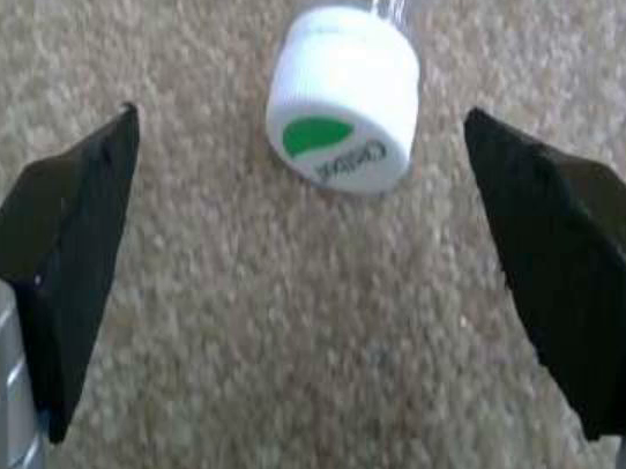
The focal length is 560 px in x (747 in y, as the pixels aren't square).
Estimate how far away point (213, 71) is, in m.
0.147
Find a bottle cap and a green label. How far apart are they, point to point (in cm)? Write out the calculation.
Bottle cap: pixel (342, 106), depth ~ 10.9 cm
Green label: pixel (311, 132), depth ~ 11.7 cm
Difference across the image ~ 0.6 cm
Depth difference = 11.7 - 10.9 = 0.8 cm
Straight-line distance = sqrt(difference across the image**2 + depth difference**2) = sqrt(0.6**2 + 0.8**2) = 1.0 cm
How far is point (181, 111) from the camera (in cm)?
14.1
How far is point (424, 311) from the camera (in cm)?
12.6
